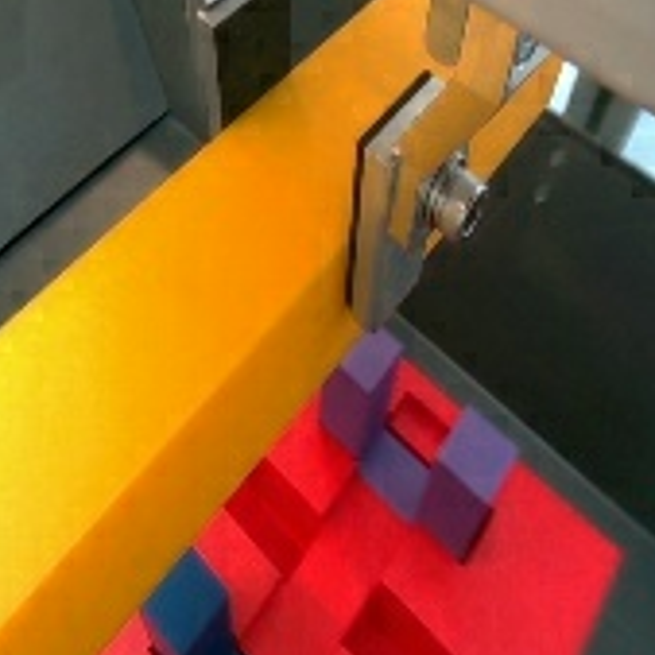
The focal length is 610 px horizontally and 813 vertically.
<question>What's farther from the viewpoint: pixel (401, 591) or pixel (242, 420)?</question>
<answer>Pixel (401, 591)</answer>
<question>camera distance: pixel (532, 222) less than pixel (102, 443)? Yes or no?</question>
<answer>No</answer>
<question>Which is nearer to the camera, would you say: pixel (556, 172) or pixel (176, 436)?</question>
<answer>Pixel (176, 436)</answer>
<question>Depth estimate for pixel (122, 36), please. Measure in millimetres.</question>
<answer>Approx. 526 mm</answer>
